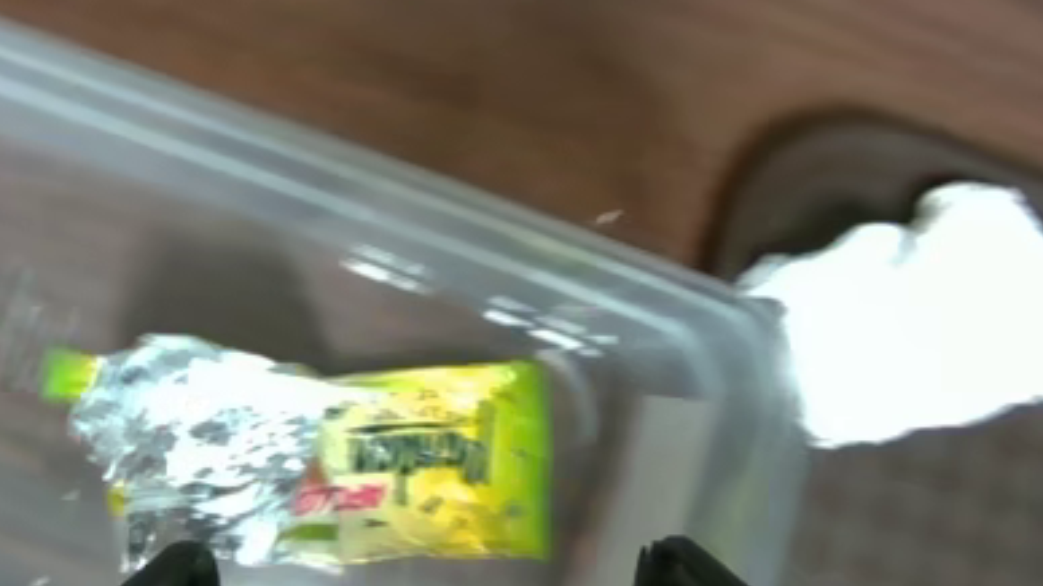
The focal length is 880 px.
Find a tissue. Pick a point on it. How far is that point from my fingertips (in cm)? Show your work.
Where the fingertips would meet: pixel (422, 584), depth ≈ 9.5 cm
Tissue: pixel (958, 315), depth ≈ 26.4 cm
Forward = object depth − fingertip depth = 26.4 − 9.5 = 16.9 cm
Right of the fingertips ≈ 16.1 cm
Down from the fingertips ≈ -2.1 cm
Distance = √(forward² + right² + down²) = √(16.9² + 16.1² + (-2.1)²) = 23.4 cm
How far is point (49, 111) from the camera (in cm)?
25.5
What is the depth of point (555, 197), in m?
0.28
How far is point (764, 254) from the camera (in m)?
0.28
